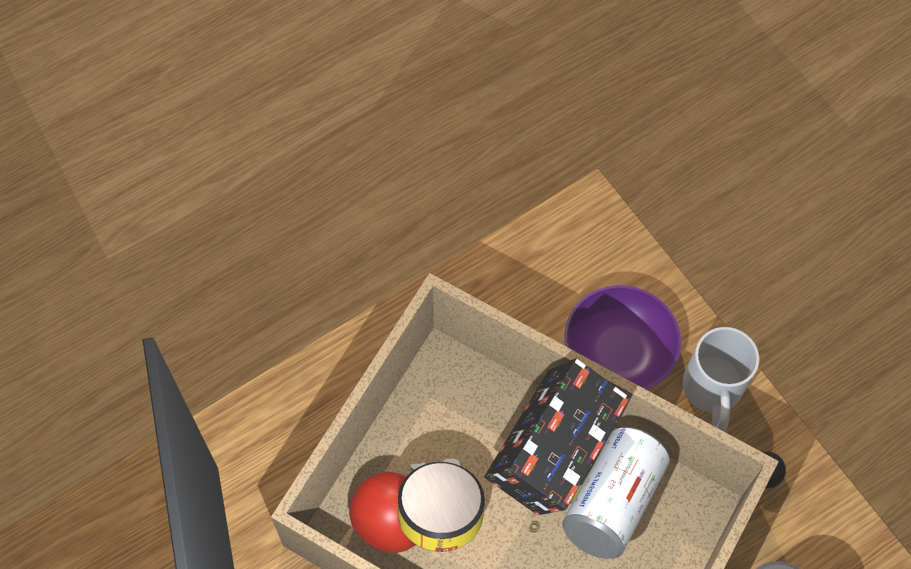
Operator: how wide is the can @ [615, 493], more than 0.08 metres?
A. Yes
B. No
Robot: B
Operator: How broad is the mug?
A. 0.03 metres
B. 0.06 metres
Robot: B
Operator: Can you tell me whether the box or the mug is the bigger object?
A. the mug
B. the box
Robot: B
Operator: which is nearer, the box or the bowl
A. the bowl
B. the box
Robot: B
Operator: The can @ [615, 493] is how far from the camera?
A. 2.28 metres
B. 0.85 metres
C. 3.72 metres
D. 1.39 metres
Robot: D
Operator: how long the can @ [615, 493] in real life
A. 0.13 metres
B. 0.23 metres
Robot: A
